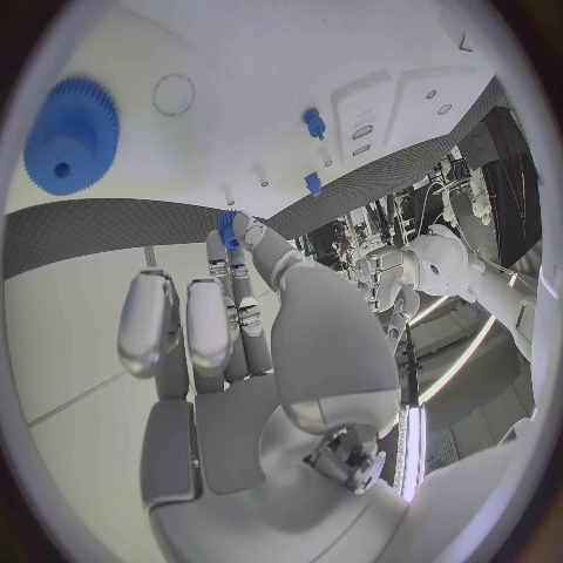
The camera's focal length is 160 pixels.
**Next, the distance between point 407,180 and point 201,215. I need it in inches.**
23.0 inches

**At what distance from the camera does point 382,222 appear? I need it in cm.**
64.1 centimeters

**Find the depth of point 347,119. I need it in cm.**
10.8 centimeters

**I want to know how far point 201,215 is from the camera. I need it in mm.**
205 millimeters

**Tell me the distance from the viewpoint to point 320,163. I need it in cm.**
18.9 centimeters

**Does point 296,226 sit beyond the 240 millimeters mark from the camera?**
yes

